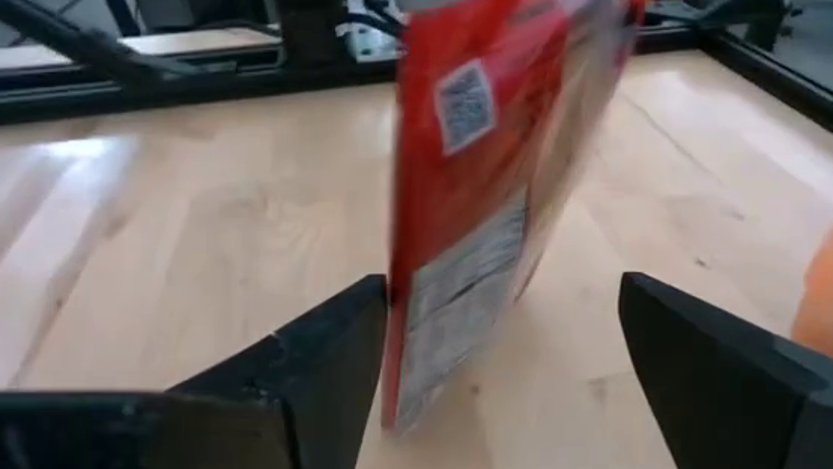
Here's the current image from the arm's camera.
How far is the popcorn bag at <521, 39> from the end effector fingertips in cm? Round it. 5 cm
